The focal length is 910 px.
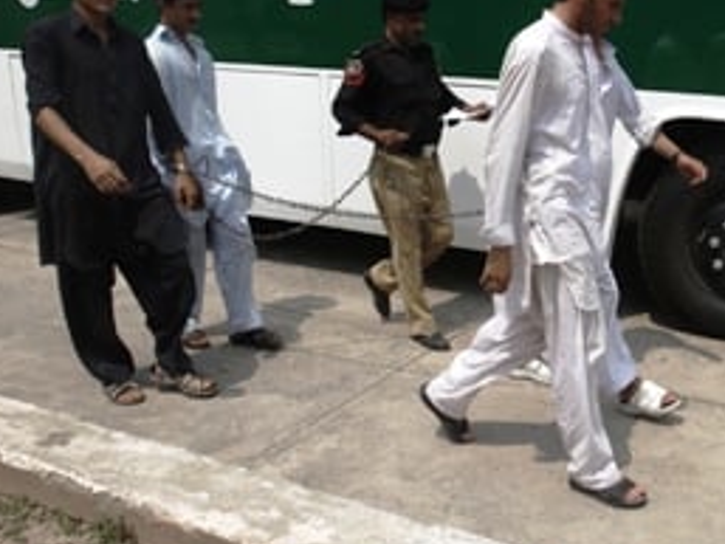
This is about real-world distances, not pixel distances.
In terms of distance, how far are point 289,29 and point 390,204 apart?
1.47m

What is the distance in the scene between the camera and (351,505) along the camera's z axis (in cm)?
230

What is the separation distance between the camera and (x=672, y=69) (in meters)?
3.86

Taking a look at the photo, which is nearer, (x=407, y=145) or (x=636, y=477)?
(x=636, y=477)

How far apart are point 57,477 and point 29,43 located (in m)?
1.55

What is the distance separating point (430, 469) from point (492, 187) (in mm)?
1055

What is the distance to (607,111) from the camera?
2.87 meters

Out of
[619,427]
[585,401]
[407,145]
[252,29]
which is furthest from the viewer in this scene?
[252,29]

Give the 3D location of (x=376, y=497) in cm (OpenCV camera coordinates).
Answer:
(6, 73, 309)

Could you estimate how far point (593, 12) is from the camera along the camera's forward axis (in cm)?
265

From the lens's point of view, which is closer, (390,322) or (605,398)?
(605,398)

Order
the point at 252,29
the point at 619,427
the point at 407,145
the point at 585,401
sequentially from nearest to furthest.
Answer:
the point at 585,401 → the point at 619,427 → the point at 407,145 → the point at 252,29

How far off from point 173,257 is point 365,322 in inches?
47.4

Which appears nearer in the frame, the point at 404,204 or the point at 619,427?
the point at 619,427

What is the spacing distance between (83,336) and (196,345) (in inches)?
23.3

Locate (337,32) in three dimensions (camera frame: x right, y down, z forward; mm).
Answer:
(-115, -1275, 4936)

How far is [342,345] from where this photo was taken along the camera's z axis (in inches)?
173

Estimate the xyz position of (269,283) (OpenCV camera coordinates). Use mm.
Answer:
(-487, 56, 5441)

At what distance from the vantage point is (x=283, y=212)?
17.8 feet

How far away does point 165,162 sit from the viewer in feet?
12.8

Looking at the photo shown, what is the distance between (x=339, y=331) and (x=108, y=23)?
5.85 feet

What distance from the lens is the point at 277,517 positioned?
2289mm

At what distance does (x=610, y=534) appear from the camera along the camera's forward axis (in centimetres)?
273
